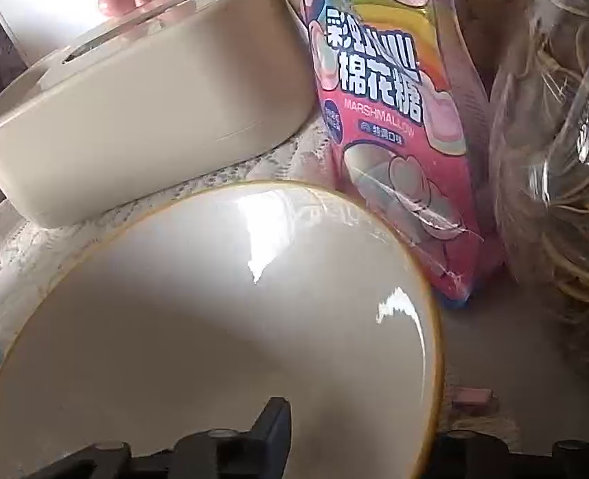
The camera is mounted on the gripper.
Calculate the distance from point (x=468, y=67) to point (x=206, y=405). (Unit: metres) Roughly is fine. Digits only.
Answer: 0.14
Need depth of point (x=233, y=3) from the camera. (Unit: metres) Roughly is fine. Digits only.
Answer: 0.25
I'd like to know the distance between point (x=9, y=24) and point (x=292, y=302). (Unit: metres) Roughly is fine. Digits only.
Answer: 1.63
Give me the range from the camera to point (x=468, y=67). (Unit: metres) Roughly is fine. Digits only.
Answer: 0.14
